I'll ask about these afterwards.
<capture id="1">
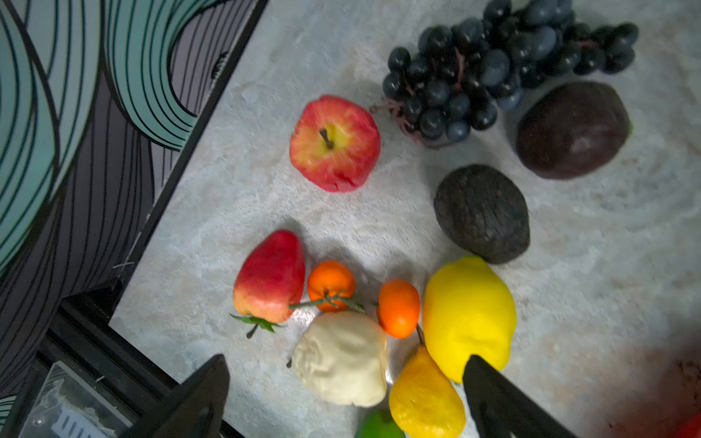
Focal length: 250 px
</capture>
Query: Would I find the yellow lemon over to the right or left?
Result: right
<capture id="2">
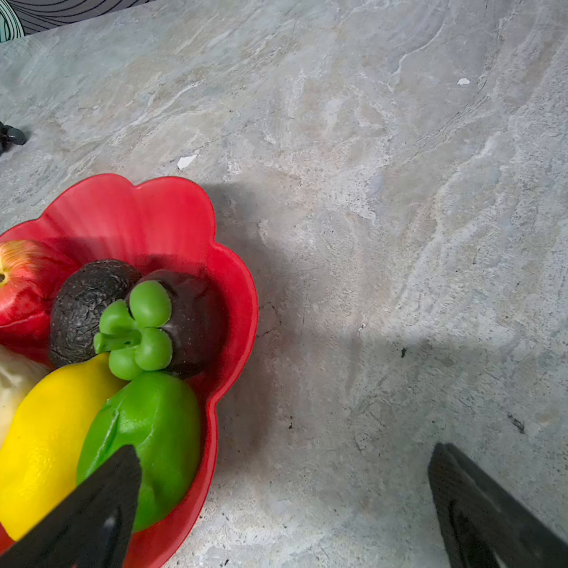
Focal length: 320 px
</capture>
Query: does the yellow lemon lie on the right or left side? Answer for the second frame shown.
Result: left
